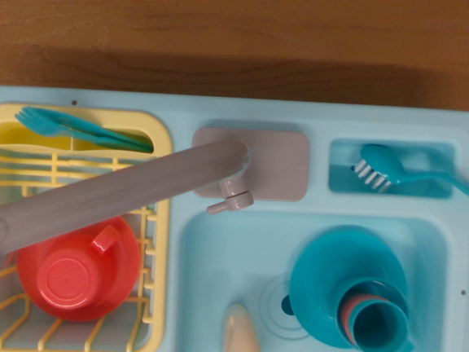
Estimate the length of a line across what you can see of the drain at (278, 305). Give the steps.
True size ≈ 5.3 cm
Opposite edges: (271, 280), (288, 338)
Size in the image = √((288 − 271)² + (338 − 280)²) = 60 px
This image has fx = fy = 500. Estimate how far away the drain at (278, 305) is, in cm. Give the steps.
Distance = focal length × true size / size in the image = 500 × 5.3 / 60 = 44.2 cm
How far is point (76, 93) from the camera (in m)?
0.37
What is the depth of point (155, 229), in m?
0.36
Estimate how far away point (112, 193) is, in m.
0.19
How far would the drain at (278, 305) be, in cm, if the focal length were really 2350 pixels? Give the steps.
Distance = focal length × true size / size in the image = 2350 × 5.3 / 60 = 207.6 cm
